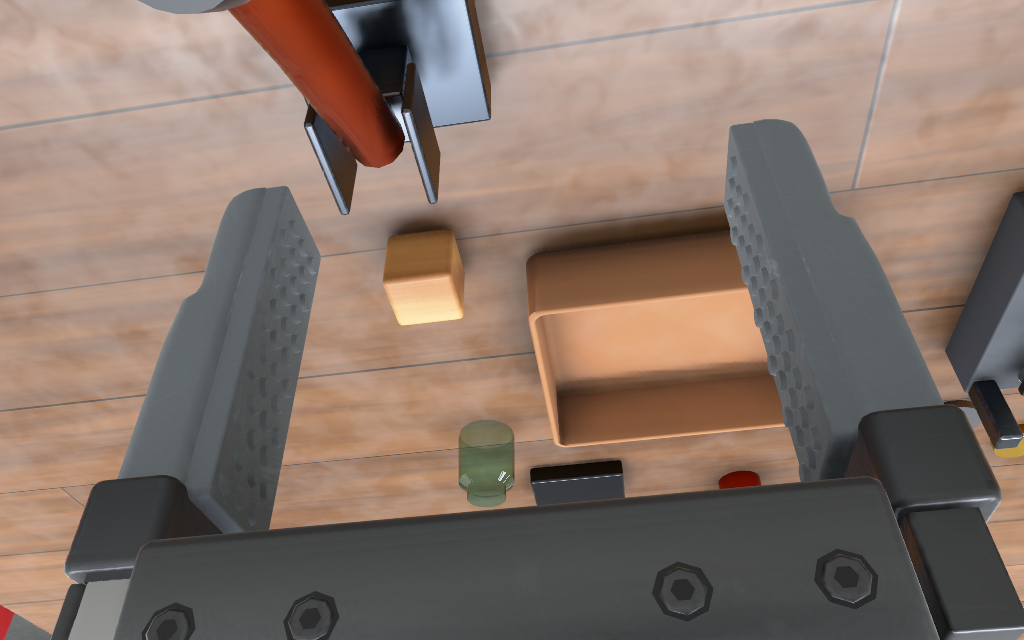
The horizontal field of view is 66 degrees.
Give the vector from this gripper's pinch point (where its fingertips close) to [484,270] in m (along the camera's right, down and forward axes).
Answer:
(-0.020, -0.017, 0.462)

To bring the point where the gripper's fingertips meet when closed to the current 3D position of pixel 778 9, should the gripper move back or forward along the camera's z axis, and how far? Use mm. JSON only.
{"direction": "forward", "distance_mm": 309}

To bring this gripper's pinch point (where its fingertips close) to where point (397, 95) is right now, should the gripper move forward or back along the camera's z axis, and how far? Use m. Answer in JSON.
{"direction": "forward", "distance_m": 0.254}

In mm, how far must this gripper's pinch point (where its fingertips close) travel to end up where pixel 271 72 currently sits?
381

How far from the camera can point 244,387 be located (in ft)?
0.336

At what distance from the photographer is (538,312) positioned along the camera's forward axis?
1.766 feet

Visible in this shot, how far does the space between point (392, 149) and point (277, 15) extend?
4.84 inches

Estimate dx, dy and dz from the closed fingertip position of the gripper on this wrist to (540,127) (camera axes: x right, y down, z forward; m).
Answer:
(0.018, -0.100, 0.365)

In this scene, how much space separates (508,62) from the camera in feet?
1.506

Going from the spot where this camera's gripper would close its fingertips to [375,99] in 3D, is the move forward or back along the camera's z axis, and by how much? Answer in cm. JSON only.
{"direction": "forward", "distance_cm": 20.7}

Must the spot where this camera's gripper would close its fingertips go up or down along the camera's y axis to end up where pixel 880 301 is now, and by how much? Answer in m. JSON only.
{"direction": "down", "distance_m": 0.018}

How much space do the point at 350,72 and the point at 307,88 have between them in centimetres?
1.8

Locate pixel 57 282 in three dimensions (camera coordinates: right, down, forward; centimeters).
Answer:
(-34.1, -2.8, 59.1)

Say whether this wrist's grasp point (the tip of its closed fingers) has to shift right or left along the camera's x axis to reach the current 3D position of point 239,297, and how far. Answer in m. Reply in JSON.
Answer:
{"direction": "left", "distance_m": 0.038}

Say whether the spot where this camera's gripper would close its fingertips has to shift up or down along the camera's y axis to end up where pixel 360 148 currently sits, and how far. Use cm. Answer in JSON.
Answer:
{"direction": "up", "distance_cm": 5.8}

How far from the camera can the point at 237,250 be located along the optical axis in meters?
0.116

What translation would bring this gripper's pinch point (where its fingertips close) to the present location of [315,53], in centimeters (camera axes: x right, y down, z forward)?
(-7.0, -7.4, 15.1)

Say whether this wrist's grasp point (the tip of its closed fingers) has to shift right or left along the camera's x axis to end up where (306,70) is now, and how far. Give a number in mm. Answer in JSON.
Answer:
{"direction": "left", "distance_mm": 75}

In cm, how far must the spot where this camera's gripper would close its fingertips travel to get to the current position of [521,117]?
37.4
